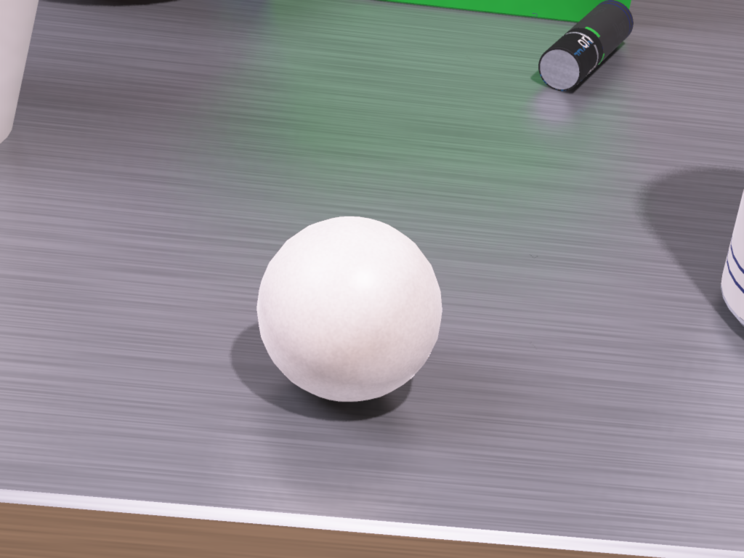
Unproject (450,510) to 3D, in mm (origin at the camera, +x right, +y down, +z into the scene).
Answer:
(17, 51, 501)

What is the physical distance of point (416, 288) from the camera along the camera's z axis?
1.687 feet

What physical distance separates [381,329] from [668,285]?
12.4cm

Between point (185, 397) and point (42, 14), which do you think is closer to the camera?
point (185, 397)

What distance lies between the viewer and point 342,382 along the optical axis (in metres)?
0.515

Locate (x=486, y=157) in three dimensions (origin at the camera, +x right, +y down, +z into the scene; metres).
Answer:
(0.033, -0.035, 0.658)

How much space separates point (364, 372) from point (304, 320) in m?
0.018

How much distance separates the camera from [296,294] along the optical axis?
51.1 centimetres

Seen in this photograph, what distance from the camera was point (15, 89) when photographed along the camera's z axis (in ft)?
2.025

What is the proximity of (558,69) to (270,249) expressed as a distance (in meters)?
0.150

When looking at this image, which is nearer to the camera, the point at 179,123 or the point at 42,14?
the point at 179,123

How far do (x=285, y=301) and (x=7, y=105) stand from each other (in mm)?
140

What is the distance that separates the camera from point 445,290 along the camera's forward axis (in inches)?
23.09

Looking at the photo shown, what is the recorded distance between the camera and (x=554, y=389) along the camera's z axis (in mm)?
552

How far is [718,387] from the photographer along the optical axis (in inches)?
22.20

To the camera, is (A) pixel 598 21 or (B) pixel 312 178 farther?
(A) pixel 598 21

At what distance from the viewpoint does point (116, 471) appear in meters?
0.496
